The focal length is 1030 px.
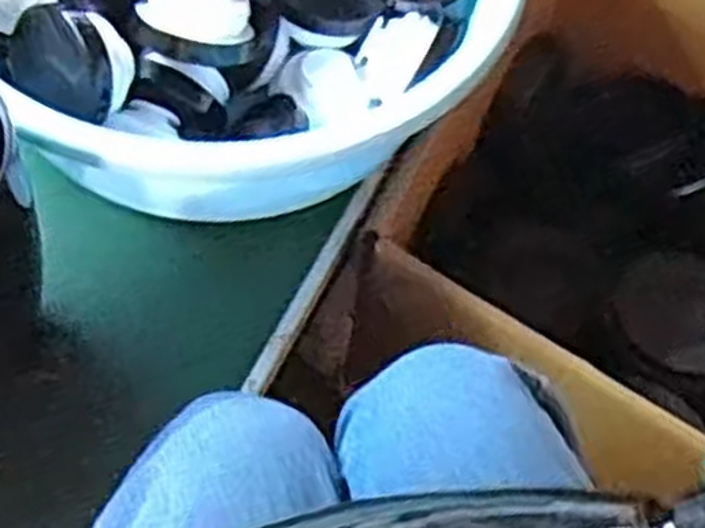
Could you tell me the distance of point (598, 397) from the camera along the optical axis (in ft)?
1.970

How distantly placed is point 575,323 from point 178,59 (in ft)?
1.452

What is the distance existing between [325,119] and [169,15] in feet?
0.387

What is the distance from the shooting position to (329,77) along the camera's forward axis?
653mm

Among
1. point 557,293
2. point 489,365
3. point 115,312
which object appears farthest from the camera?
point 557,293

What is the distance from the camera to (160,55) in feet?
1.980

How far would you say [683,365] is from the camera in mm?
853

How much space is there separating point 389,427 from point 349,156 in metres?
0.240

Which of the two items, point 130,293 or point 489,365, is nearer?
point 489,365

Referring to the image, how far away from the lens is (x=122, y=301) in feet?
2.050

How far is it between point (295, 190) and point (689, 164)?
0.412 meters

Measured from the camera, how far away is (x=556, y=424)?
498 mm

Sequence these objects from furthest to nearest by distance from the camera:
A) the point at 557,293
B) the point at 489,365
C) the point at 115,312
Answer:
the point at 557,293
the point at 115,312
the point at 489,365

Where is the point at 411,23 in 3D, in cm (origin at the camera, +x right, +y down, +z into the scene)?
(3.7, -15.0, 63.9)

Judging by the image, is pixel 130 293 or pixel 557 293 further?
pixel 557 293

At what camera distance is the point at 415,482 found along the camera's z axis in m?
0.447

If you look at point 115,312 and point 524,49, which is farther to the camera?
point 524,49

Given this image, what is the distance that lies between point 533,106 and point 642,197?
0.426 ft

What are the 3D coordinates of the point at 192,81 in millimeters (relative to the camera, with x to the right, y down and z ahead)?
(-97, -110, 612)

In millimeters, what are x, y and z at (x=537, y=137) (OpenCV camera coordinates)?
(168, -116, 945)

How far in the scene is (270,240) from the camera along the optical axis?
67.8cm

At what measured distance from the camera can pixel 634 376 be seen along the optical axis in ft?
2.817

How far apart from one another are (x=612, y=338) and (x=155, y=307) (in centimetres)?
41.5
